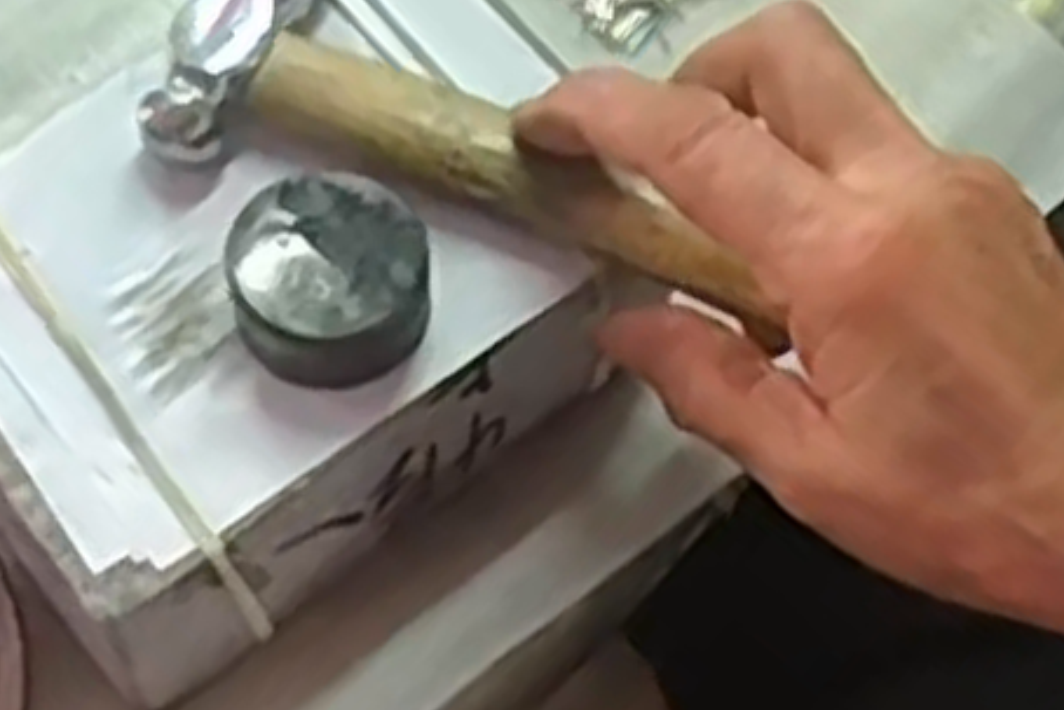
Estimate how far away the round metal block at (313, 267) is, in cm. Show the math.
Edges: (323, 173), (323, 390)
Actual span: about 4.1 cm
Span in pixels = 390 - 173 = 217 px
Focal length: about 1750 px
Depth = focal length * actual span / span in pixels = 1750 * 4.1 / 217 = 33.1 cm
